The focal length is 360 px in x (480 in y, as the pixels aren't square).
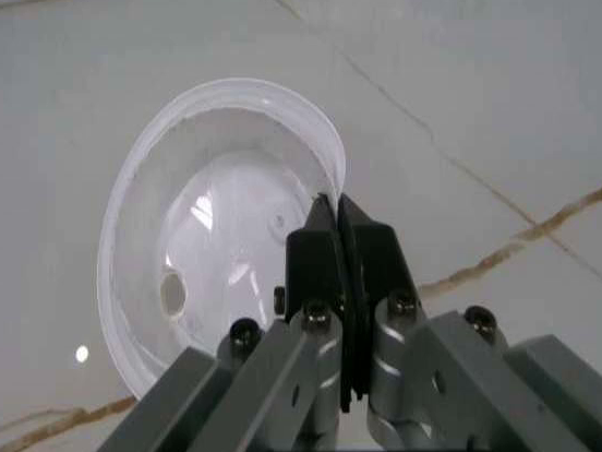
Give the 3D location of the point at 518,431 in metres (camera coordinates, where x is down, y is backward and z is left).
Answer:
(0.024, -0.056, -0.035)

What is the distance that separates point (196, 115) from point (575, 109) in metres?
0.213

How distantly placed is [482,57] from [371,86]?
0.075m

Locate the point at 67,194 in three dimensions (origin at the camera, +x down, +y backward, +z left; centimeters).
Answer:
(-1.5, -22.6, 15.4)

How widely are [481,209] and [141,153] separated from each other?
17.0 centimetres

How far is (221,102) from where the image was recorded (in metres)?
0.161

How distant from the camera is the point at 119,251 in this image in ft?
0.505

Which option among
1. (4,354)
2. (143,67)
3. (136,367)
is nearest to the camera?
(136,367)

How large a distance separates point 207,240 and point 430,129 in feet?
0.454

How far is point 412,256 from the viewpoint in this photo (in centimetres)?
17.8

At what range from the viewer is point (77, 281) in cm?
19.8

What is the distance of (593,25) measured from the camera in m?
0.229

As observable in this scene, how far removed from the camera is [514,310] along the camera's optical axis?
0.527 ft

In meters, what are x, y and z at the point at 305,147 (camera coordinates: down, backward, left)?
(-0.026, -0.156, -0.002)

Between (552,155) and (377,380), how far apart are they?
165 mm

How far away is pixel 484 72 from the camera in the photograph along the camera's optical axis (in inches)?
8.84

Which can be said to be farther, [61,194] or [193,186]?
[61,194]

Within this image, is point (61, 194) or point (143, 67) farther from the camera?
point (143, 67)

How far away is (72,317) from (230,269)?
0.322 feet

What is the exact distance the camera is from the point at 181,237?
6.48 inches

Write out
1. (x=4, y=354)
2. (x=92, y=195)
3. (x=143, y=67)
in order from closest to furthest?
(x=4, y=354)
(x=92, y=195)
(x=143, y=67)

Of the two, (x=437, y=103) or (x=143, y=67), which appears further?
(x=143, y=67)

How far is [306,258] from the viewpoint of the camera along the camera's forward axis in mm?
109
